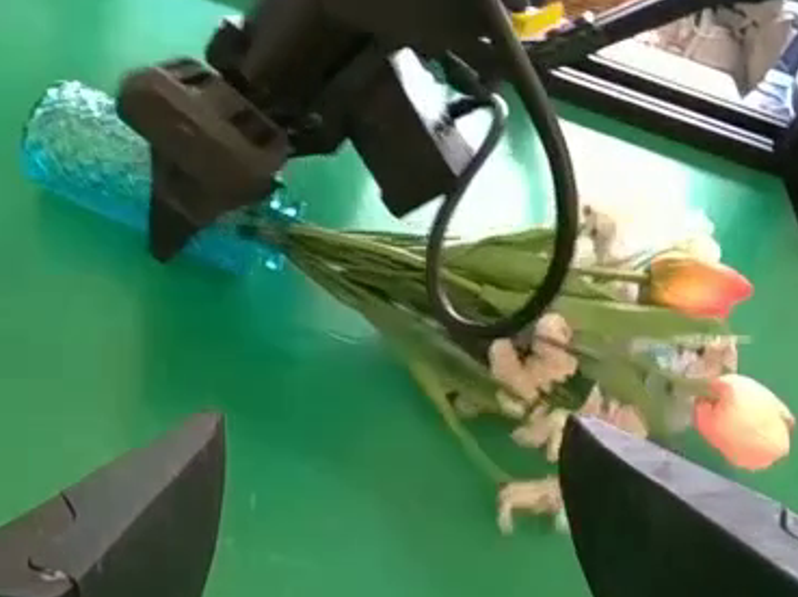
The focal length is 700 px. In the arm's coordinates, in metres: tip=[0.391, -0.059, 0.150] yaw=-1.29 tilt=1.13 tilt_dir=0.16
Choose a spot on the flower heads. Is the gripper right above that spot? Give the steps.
Flower heads: pixel (749, 425)
Where the gripper would land: below the picture
Offset right in the picture ≈ 0.211 m
Offset up in the picture ≈ 0.115 m
Picture right, in the arm's axes = (cos(yaw), sin(yaw)) = (cos(-1.29), sin(-1.29)) = (0.277, -0.961)
Picture up, in the arm's axes = (-sin(yaw), cos(yaw)) = (0.961, 0.277)
Move = offset right * picture right + offset up * picture up = 0.211 * (0.277, -0.961) + 0.115 * (0.961, 0.277) = (0.169, -0.171) m
Goal = tip + move = (0.391, -0.059) + (0.169, -0.171) = (0.560, -0.230) m
Distance to move = sqrt(0.169^2 + (-0.171)^2) = 0.240 m
Lined up (within 0.02 m)? 0.240 >= 0.02, so no
